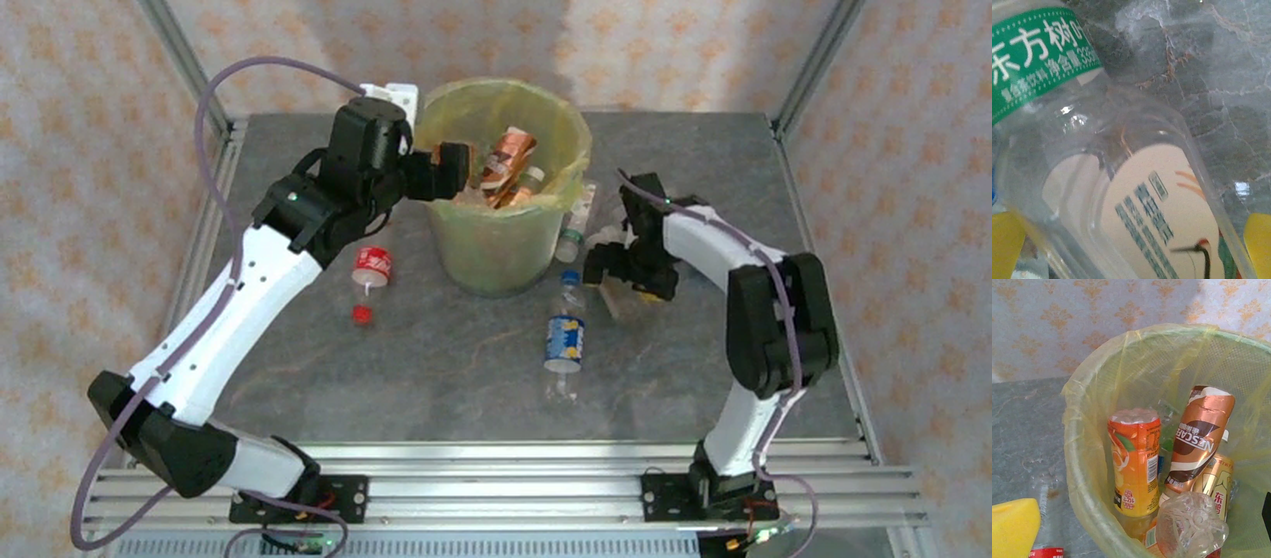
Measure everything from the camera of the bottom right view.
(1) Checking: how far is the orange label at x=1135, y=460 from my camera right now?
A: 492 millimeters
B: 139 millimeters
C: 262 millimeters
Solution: C
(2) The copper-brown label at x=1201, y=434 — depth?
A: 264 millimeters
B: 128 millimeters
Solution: A
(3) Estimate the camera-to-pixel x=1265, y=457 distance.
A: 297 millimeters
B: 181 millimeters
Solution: A
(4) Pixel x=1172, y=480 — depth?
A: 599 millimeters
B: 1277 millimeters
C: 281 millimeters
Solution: C
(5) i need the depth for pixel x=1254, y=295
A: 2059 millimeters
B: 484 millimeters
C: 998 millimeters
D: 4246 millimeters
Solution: B
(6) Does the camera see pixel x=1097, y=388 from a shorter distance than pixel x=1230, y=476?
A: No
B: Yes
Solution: B
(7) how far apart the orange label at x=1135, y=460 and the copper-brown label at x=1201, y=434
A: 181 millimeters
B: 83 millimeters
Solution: B
